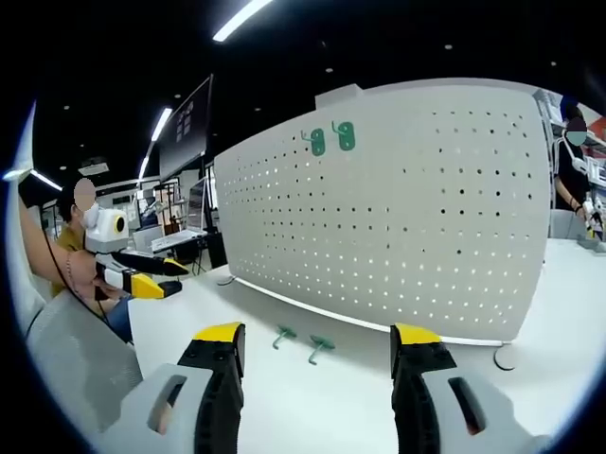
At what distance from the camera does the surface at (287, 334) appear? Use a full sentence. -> The scene depth at the surface at (287, 334) is 31.7 centimetres.
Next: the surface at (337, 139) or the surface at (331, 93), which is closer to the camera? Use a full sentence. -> Out of the surface at (337, 139) and the surface at (331, 93), closest to the camera is the surface at (337, 139).
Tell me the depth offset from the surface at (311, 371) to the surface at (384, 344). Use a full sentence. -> Along the depth axis, the surface at (384, 344) lies beyond the surface at (311, 371) by 3.5 centimetres.
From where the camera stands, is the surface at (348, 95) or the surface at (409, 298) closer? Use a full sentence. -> Between the surface at (348, 95) and the surface at (409, 298), the one that comes first in depth is the surface at (409, 298).
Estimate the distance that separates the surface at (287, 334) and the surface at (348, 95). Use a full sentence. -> The actual distance between the surface at (287, 334) and the surface at (348, 95) is close to 309.9 centimetres.
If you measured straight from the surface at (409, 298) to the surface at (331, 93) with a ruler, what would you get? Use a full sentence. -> Taking depth into account, the surface at (409, 298) and the surface at (331, 93) are 320.1 centimetres apart.
